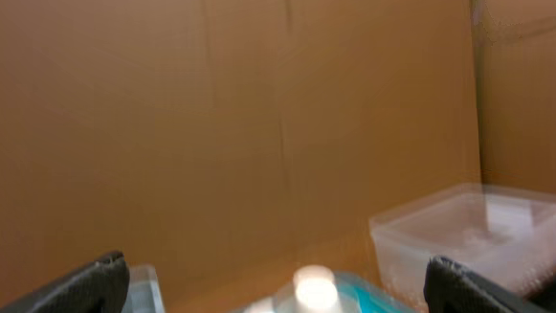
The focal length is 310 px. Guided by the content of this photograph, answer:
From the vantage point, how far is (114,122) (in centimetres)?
54.9

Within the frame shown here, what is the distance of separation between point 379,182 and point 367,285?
1.013 ft

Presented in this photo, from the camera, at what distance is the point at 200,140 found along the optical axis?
0.612 metres

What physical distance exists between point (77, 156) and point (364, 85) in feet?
2.057

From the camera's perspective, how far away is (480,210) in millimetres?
673

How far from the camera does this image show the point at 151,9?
22.07 inches

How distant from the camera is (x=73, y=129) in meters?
0.525

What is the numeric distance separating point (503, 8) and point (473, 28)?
84 mm

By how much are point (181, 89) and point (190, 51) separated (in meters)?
0.076

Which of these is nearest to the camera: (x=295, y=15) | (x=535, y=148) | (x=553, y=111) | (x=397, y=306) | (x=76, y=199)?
(x=397, y=306)

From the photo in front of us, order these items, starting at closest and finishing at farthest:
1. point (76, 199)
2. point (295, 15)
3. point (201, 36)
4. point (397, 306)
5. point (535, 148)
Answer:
point (397, 306), point (76, 199), point (201, 36), point (295, 15), point (535, 148)

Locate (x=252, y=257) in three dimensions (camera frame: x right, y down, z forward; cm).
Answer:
(-5.6, 21.9, 67.5)

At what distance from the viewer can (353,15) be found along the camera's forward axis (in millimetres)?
736

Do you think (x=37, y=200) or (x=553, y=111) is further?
(x=553, y=111)

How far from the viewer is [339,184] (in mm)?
754

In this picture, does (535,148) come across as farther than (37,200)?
Yes

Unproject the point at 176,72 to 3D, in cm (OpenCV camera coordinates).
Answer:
(-19.1, -15.8, 58.5)

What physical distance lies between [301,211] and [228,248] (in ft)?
0.607

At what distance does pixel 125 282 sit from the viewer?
95mm

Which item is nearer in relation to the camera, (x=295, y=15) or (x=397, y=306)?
(x=397, y=306)

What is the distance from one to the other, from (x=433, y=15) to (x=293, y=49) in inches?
17.81

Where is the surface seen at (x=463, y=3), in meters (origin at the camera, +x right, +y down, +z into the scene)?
(0.535, -0.441, 0.888)

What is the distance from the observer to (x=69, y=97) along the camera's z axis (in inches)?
20.43
